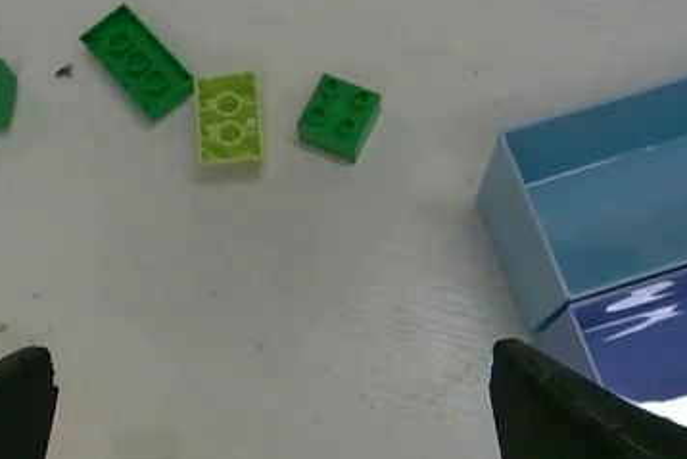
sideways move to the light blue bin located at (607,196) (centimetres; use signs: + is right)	+15.4
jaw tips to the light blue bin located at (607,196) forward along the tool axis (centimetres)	17.4
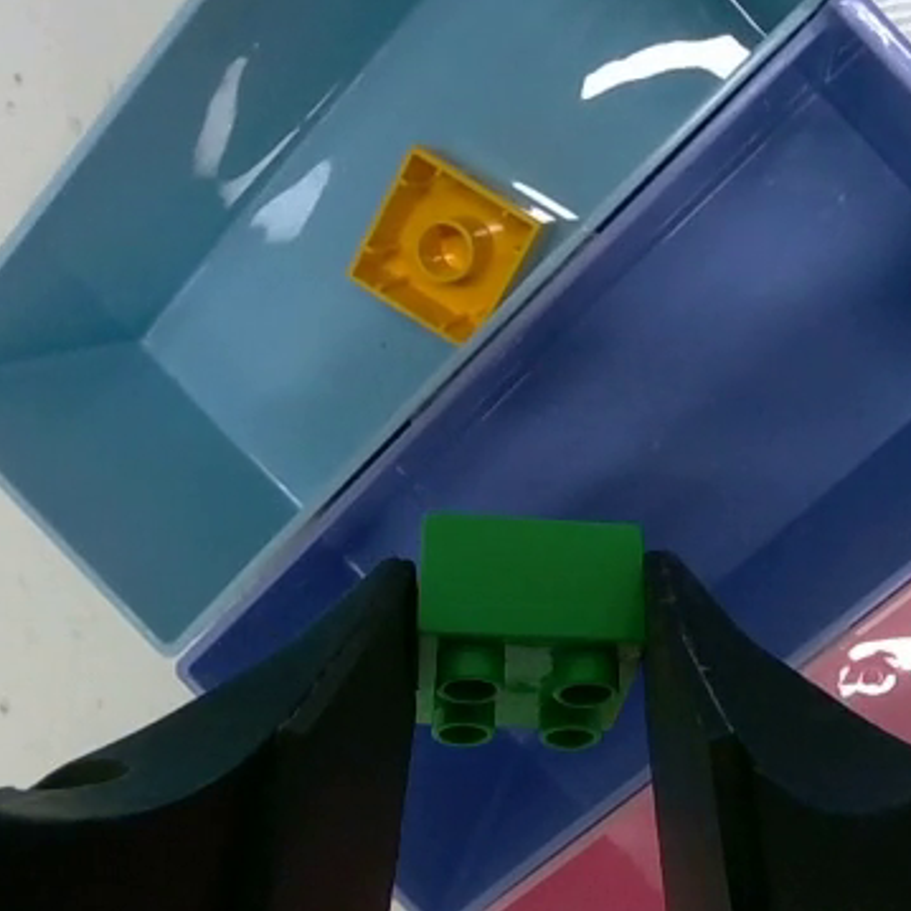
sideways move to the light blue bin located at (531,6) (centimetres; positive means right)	-0.2
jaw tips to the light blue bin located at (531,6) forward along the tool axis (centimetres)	12.9
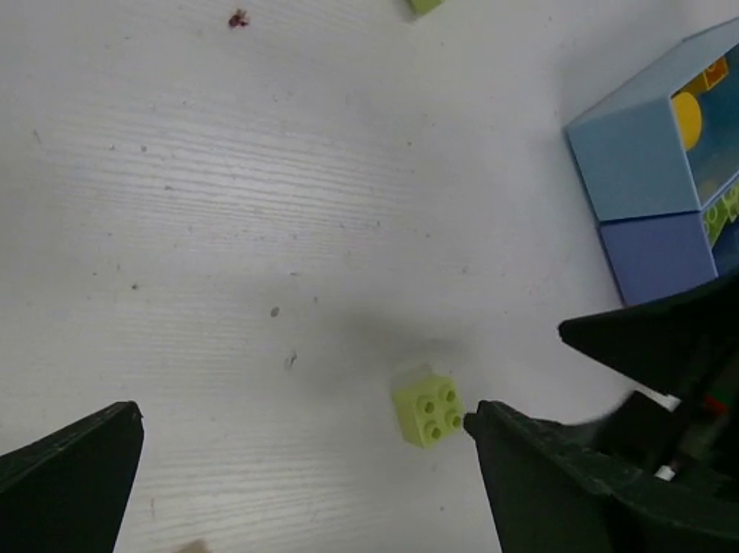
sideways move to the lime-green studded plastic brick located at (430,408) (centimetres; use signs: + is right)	+6.6
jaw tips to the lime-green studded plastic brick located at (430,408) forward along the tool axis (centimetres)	9.8
